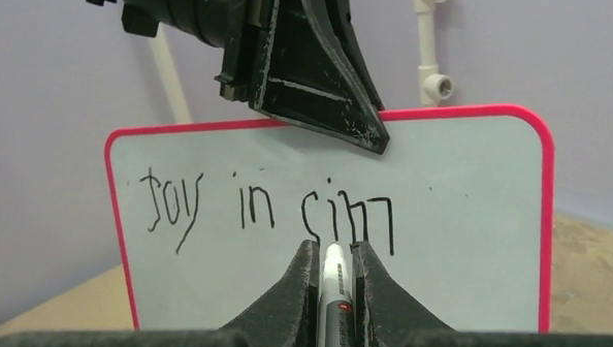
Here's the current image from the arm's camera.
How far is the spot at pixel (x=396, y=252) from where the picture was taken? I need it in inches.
11.2 inches or so.
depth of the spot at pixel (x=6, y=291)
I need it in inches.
The camera is 27.6 inches from the spot at pixel (x=6, y=291).
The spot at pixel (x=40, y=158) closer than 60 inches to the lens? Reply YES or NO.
YES
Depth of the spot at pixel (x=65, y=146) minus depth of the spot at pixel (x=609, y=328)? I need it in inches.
Around 11.4 inches, I think.
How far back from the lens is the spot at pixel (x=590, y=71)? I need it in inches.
Looks like 21.4 inches.
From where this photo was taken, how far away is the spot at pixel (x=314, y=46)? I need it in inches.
About 10.2 inches from the camera.
